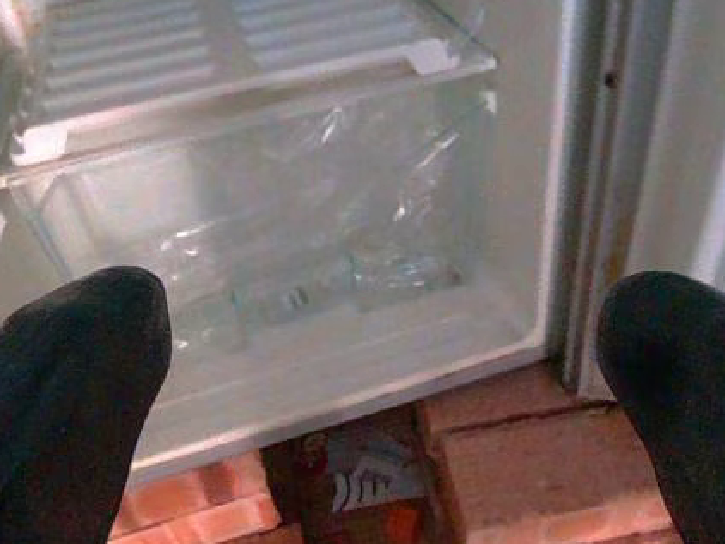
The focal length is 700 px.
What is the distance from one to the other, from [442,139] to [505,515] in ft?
1.000

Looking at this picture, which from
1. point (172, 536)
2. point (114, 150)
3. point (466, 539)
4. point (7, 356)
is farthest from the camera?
point (172, 536)

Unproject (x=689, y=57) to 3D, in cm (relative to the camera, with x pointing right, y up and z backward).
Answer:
(16.1, 10.6, -34.3)

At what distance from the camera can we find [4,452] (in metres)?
0.060

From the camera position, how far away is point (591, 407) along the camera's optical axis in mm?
614

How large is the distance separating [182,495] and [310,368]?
164mm

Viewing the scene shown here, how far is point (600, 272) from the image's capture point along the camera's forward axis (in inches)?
19.18

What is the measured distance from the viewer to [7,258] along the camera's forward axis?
0.486 metres

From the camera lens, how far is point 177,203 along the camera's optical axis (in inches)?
22.02

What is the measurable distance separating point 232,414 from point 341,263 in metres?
0.160

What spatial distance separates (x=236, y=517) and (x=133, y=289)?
0.626m

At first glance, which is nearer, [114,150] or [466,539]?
[114,150]

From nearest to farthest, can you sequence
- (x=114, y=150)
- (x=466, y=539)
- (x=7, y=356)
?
1. (x=7, y=356)
2. (x=114, y=150)
3. (x=466, y=539)

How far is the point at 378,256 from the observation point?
62.8 cm

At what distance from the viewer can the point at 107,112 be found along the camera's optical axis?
45.0cm

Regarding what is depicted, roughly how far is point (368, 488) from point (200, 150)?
0.453 metres

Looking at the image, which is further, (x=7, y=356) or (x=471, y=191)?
(x=471, y=191)

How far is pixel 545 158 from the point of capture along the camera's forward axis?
491 mm

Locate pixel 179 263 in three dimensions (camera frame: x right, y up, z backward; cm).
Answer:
(-15.7, 0.7, -59.4)

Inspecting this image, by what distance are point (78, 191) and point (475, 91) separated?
325mm

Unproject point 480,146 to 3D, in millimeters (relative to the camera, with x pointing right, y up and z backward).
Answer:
(97, 103, -575)

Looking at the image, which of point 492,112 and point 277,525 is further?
point 277,525

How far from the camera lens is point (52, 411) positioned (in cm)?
6.5
